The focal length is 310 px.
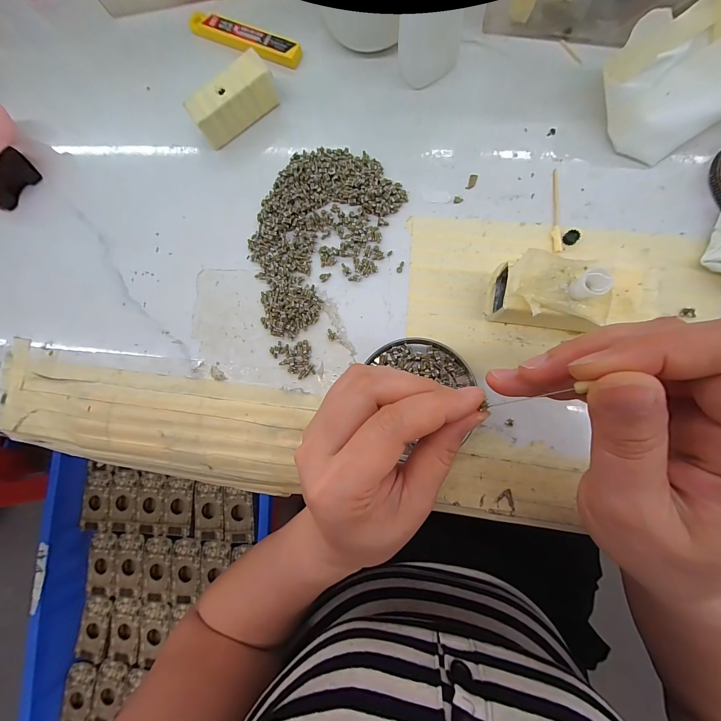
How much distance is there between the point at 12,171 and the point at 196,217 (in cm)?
16.4

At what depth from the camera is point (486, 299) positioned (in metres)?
0.21

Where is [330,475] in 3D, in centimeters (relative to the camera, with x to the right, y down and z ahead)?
(-1.2, 4.7, 12.6)

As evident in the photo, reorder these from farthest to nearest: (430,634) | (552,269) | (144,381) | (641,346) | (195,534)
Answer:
(195,534), (144,381), (430,634), (552,269), (641,346)

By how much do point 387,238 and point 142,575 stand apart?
64.3 centimetres

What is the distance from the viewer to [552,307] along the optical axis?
0.564 feet

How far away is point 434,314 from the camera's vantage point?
213 mm

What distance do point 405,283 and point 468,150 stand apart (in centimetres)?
10.7

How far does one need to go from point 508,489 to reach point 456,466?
34 millimetres

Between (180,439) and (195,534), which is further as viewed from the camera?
(195,534)

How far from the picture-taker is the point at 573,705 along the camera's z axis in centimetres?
16.9

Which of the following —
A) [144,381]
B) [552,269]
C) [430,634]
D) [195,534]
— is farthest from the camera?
[195,534]

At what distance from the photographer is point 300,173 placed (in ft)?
0.75

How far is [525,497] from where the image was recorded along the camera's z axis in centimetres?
19.4

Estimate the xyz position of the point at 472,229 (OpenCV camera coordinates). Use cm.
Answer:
(7.9, -9.3, 21.6)

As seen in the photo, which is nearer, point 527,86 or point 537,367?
point 537,367

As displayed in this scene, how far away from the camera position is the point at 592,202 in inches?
8.17

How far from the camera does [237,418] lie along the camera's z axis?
21.6 cm

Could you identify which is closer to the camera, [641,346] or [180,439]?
[641,346]

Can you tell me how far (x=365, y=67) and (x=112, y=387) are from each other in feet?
1.03

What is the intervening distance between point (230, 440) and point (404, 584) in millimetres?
207

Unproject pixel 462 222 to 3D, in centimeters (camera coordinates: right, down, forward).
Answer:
(7.2, -9.8, 21.8)

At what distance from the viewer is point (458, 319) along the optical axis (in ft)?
0.69
